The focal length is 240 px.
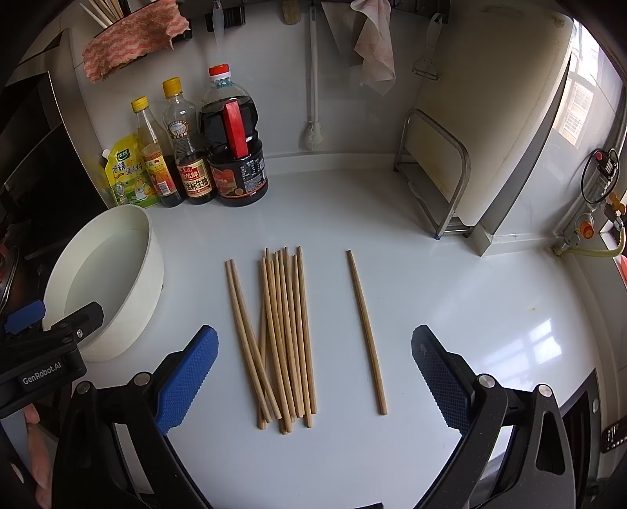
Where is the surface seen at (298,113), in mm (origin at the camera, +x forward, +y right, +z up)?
(393, -33, 294)

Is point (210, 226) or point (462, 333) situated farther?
point (210, 226)

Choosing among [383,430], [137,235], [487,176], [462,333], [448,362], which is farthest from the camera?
[137,235]

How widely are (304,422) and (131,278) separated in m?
0.334

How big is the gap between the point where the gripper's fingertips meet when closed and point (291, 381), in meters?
0.154

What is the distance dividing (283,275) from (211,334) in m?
0.231

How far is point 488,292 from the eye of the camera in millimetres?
317

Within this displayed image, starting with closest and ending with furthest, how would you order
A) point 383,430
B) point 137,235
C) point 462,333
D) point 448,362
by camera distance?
point 448,362, point 383,430, point 462,333, point 137,235

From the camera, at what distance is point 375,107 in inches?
15.35

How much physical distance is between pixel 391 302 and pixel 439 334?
82 millimetres

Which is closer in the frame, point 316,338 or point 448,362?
point 448,362

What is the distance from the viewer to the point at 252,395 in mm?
243

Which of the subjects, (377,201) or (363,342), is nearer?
(363,342)

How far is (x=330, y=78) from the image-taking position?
1.107 ft

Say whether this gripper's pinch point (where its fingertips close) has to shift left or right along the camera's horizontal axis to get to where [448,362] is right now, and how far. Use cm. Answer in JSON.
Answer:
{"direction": "right", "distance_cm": 4.9}

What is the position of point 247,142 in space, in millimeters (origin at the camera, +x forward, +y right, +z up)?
(345, -110, 204)

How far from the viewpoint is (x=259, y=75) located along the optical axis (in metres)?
0.318

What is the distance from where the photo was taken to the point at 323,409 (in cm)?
23.5

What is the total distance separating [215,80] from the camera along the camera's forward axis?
0.837 feet

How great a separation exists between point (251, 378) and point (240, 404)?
3.6 cm

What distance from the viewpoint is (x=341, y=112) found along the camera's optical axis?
1.302ft

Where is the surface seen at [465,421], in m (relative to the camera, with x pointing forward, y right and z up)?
(0.055, 0.049, -0.051)

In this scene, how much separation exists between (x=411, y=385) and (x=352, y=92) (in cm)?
48.8

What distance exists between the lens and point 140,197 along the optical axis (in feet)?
1.379

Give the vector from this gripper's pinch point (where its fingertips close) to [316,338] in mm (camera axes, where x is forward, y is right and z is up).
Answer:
(157, 0, -51)

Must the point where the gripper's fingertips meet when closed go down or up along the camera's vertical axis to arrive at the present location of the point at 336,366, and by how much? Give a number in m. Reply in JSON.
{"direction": "down", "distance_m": 0.081}

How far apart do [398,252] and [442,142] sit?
0.198 metres
